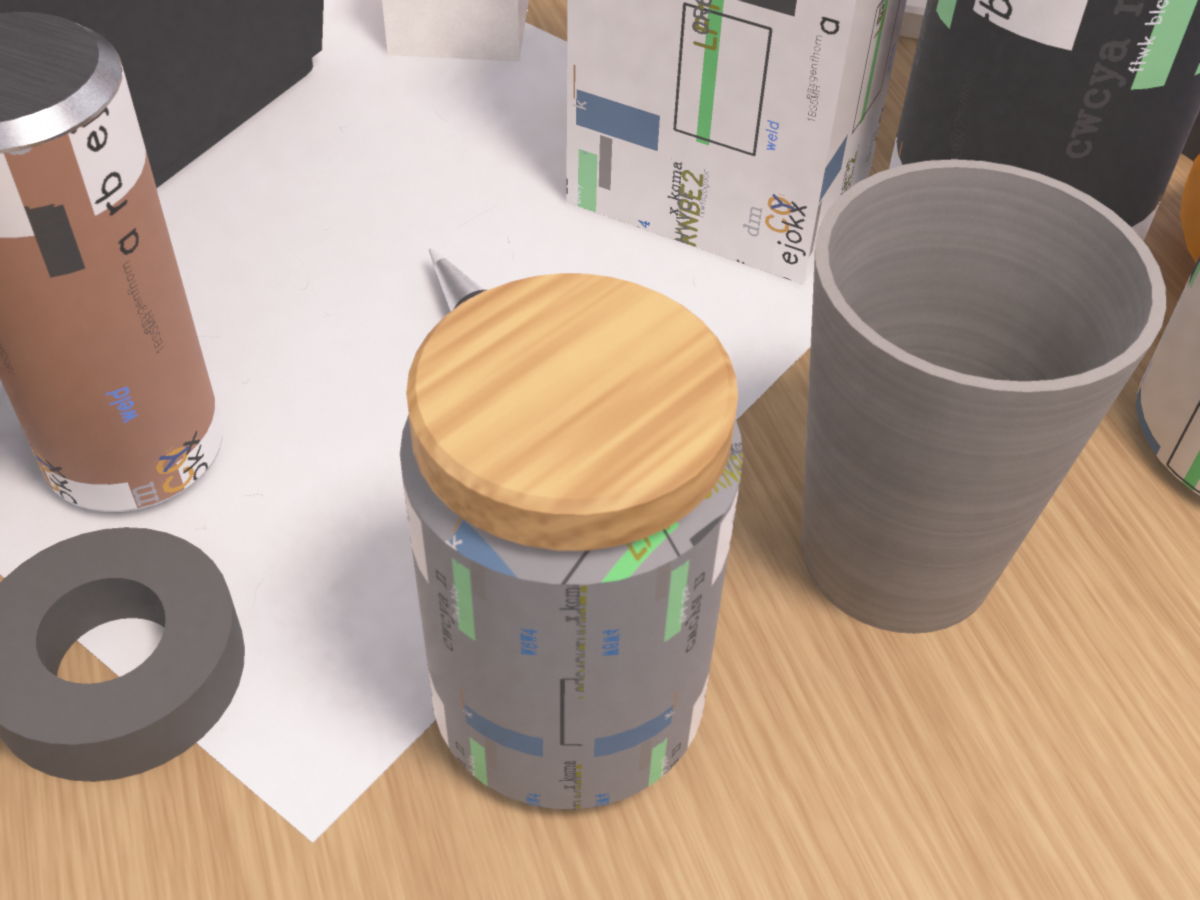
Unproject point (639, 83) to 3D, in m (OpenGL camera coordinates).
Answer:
(0.013, 0.119, -0.438)

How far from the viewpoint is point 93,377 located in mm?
348

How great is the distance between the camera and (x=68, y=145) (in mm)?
301

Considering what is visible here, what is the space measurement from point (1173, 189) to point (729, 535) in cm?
31.0

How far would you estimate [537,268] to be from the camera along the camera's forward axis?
467 millimetres

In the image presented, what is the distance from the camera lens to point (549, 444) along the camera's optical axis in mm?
255

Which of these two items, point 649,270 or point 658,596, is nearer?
point 658,596

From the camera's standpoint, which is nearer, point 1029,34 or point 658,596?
point 658,596

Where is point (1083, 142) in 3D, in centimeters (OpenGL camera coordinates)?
(14.0, 8.9, -39.3)

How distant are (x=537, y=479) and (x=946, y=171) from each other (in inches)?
5.82

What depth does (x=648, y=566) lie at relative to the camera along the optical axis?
0.260m

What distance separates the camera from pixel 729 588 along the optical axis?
38.1 centimetres

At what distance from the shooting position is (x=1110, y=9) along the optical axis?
0.361 metres

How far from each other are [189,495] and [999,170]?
24.3cm

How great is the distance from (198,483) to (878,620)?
20.1 cm

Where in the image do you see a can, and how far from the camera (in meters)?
(92, 281), 0.327 meters

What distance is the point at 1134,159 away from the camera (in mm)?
400

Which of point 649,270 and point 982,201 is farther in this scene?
point 649,270
